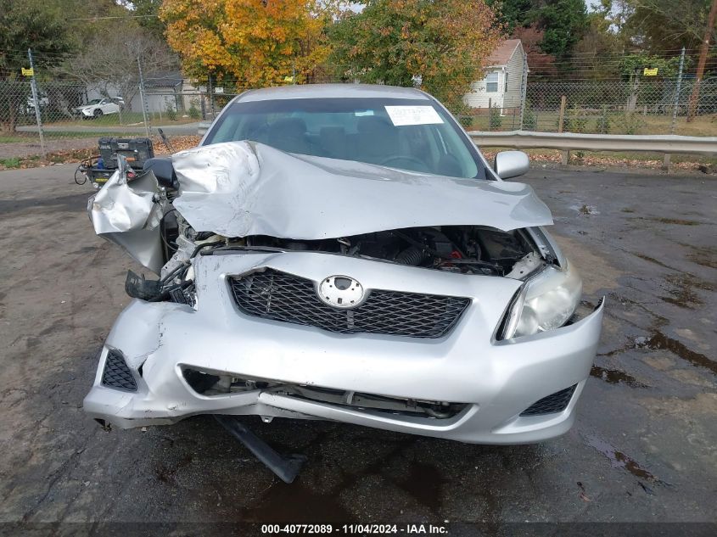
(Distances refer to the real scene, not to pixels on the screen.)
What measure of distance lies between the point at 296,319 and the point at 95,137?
63.2 ft

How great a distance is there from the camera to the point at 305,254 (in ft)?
7.36

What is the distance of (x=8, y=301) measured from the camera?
4.54 metres

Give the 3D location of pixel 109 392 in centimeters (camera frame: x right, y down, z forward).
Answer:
(-100, 50, 224)

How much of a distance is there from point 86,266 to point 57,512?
12.0ft

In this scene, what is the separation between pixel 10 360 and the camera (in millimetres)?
3527

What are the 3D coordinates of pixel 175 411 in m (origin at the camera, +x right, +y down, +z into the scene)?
(-0.69, 0.54, 2.12)

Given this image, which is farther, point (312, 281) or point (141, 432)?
point (141, 432)

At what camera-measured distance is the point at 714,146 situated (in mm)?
10859

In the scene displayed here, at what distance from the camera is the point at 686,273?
5.20 metres

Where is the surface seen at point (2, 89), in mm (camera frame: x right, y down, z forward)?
(-12166, -6126, 19141)

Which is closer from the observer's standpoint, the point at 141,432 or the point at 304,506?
the point at 304,506

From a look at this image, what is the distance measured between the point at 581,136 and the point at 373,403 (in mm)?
11253

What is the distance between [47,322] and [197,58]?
17305 millimetres

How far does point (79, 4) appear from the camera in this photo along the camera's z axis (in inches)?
1588

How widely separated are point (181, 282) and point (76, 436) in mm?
981

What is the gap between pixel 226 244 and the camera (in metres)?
2.57

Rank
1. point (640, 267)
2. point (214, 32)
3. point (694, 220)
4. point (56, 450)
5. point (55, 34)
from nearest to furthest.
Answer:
point (56, 450) < point (640, 267) < point (694, 220) < point (214, 32) < point (55, 34)

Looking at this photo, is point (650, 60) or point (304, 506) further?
point (650, 60)

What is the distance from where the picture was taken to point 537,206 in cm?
270

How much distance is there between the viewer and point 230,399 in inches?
81.4

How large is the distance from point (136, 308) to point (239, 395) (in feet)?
2.15

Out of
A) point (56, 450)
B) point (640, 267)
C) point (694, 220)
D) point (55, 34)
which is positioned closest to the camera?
point (56, 450)
